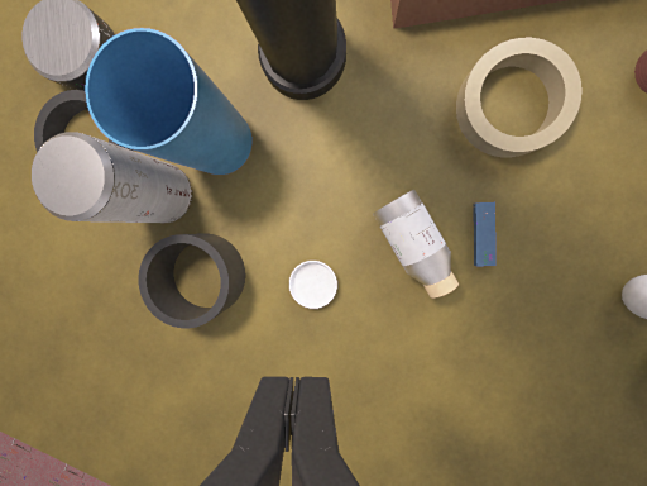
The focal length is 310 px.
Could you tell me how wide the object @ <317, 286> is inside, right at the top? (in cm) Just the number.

4.9

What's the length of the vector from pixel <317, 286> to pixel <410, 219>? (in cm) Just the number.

12.3

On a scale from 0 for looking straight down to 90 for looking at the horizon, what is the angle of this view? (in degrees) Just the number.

6

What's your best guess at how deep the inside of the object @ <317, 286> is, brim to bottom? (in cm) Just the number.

0.9

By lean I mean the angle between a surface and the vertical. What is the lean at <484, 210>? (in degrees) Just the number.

90

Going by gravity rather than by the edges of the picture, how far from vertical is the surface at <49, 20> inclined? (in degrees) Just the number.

90

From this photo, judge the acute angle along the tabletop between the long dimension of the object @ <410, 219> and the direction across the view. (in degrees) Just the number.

60

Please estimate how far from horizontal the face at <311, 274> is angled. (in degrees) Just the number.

0

